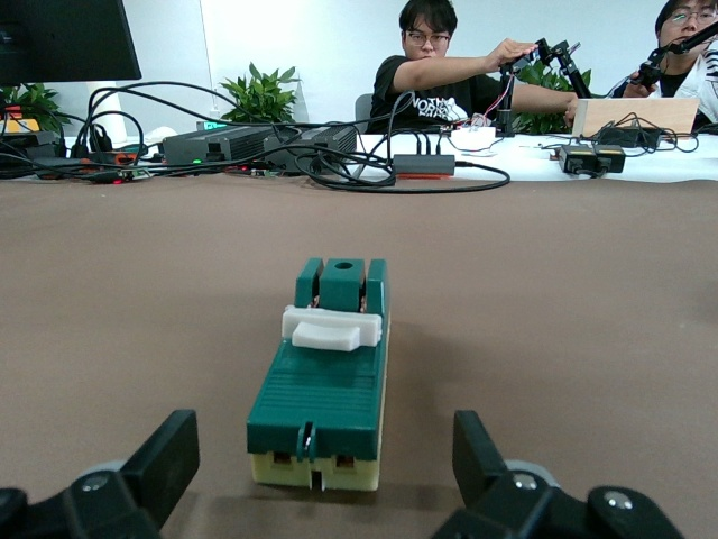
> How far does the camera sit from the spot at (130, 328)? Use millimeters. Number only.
256
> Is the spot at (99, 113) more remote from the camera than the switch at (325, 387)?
Yes.
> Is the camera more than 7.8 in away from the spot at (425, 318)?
Yes.
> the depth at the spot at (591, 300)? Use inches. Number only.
10.9
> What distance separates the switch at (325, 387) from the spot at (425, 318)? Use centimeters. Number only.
11.6
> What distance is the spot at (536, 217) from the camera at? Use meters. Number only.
0.448
